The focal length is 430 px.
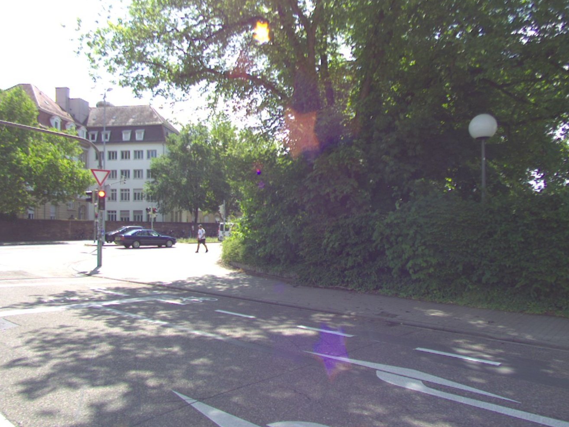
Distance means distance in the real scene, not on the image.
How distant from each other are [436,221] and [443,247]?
59 cm

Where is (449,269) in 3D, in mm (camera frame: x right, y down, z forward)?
(3436, 1137, 9230)

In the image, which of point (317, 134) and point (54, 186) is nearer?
point (317, 134)

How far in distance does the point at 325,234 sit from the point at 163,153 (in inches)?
2467

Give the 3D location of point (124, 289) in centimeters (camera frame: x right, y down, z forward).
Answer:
(-416, 192, 1103)

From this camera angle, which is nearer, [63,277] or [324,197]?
[324,197]

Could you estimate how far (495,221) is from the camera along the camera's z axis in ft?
28.4

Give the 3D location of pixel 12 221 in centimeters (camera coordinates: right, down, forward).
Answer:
(-2819, 75, 4351)

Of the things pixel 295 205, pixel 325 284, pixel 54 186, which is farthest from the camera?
pixel 54 186

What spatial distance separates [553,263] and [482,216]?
56.8 inches

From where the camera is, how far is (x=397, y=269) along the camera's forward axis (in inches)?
413

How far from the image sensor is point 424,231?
9505mm

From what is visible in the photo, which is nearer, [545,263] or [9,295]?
[545,263]

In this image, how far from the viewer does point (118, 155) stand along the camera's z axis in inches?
2776

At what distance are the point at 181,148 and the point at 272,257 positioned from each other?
5197cm

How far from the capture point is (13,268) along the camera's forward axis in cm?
1612

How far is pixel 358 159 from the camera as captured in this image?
1088cm

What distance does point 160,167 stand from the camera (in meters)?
61.8

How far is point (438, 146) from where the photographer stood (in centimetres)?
1150

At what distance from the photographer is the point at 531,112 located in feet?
41.3

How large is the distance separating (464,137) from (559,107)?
2541 mm

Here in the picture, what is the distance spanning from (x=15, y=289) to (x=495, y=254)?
11.0m

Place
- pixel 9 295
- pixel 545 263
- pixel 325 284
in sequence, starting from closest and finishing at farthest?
pixel 545 263, pixel 9 295, pixel 325 284
